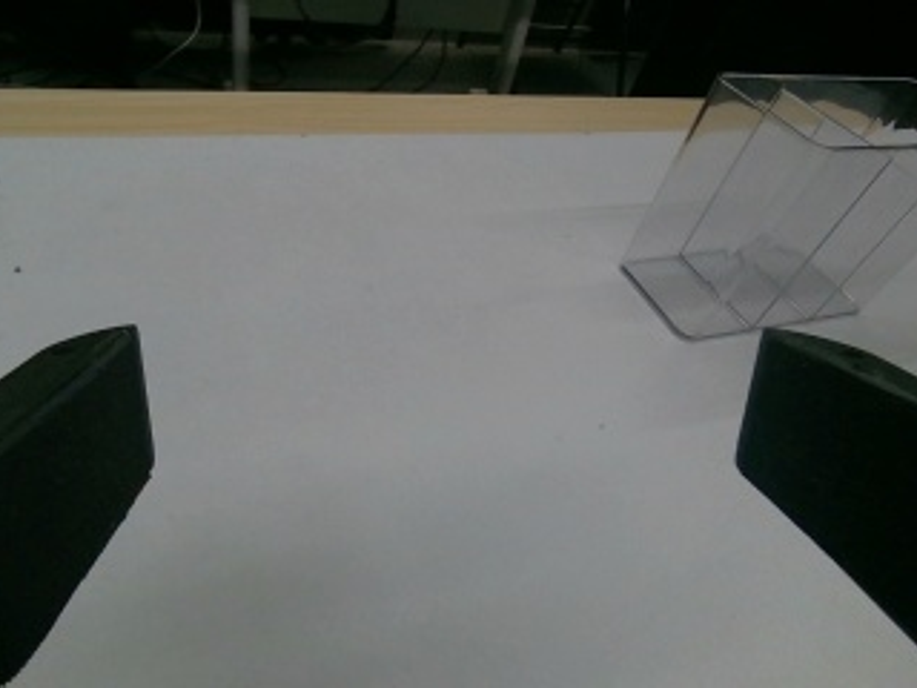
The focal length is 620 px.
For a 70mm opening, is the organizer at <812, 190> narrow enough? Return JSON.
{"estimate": false}
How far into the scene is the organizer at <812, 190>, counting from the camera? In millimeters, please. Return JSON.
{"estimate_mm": 236}
